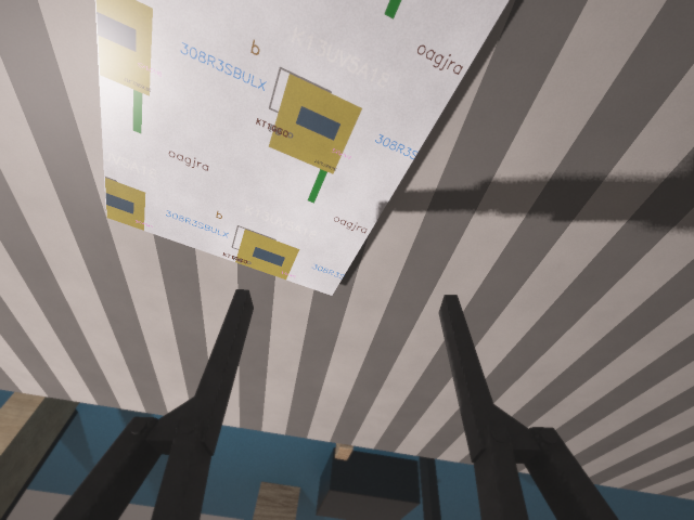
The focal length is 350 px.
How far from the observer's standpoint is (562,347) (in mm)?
276

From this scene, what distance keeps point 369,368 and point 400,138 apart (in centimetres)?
21.8

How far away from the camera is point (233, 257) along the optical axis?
0.737 feet

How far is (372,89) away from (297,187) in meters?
0.063

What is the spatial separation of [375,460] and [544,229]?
237.4 centimetres

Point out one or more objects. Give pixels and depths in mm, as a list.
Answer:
- book (273,118): 164 mm

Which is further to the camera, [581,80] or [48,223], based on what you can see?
[48,223]

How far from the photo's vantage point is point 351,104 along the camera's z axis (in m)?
0.158

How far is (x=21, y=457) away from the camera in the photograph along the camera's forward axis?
3.864ft

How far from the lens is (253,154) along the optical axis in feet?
0.581

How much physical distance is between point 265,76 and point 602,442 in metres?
0.477

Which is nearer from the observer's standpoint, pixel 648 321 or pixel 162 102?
pixel 162 102

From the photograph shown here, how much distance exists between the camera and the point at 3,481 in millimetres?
1123

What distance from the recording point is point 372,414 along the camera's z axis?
37.4 cm

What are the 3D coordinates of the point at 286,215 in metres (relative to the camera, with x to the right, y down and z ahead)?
(-0.035, -0.026, 0.200)

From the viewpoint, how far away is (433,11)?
0.133m

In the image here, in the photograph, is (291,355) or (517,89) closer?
(517,89)

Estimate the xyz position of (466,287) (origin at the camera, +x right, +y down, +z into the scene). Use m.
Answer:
(0.083, 0.019, 0.241)
